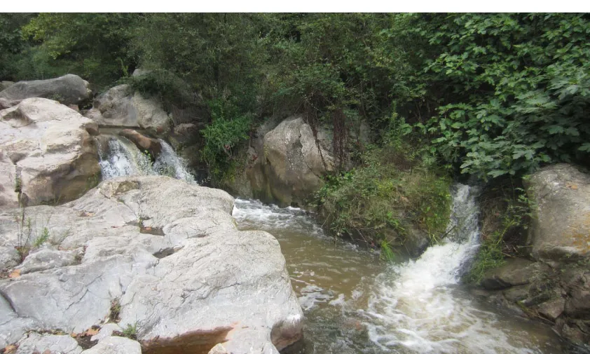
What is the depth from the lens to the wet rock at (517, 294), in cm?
494.5
